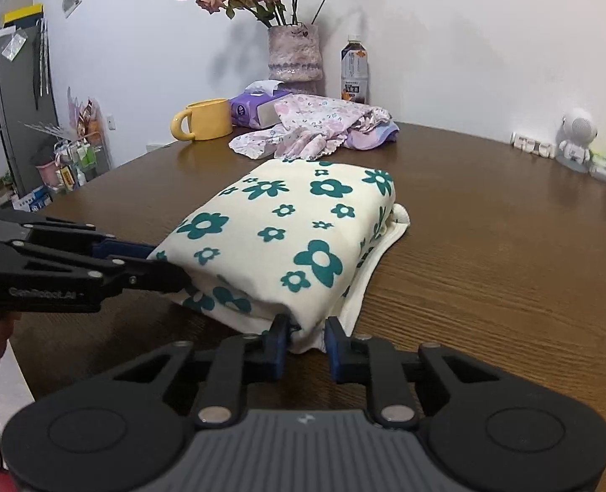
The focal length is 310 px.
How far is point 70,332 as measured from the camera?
18.6 centimetres

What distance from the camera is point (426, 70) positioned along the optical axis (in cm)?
60.6

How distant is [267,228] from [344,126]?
0.40 meters

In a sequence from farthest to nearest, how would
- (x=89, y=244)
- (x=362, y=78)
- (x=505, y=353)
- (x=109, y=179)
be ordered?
(x=362, y=78) > (x=109, y=179) > (x=89, y=244) > (x=505, y=353)

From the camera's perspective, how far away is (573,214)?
0.30m

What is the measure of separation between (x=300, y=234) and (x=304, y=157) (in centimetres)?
28.7

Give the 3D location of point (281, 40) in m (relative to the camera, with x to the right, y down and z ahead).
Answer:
(-0.053, -0.489, 0.628)

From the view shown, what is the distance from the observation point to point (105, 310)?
20.8 centimetres

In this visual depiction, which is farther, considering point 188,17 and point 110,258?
point 188,17

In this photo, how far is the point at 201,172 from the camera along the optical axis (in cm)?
44.1

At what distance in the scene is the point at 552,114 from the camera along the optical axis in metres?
0.48

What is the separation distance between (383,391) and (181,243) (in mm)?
148

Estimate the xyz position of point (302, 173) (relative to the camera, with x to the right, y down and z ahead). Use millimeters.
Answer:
(0, -54, 228)

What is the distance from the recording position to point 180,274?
6.88 inches

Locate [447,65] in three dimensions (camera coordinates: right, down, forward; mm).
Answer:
(330, -415, 572)

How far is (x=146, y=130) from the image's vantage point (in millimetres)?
1289

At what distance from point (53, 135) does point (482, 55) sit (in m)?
2.50

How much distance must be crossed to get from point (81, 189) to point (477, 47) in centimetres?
85.6

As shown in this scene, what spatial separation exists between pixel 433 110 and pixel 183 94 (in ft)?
3.00

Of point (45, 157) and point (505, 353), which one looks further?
point (45, 157)

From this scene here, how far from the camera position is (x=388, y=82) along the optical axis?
0.67 meters

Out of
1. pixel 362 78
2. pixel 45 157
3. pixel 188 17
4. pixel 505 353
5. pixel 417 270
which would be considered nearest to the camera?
pixel 505 353

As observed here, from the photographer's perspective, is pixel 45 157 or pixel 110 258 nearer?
pixel 110 258
